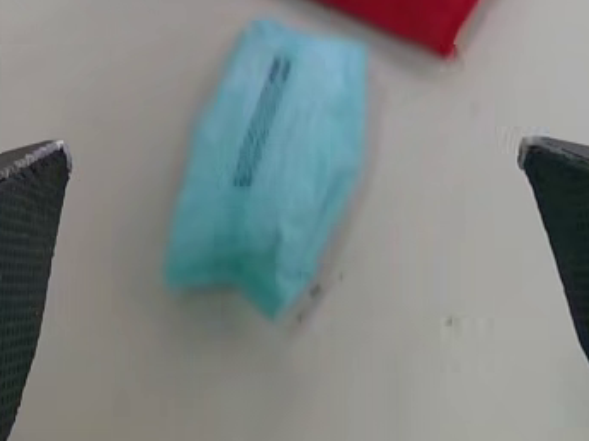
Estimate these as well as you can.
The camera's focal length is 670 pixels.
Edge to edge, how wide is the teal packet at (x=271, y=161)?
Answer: Around 5.1 centimetres
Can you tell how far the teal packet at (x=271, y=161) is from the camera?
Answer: Around 18.9 centimetres
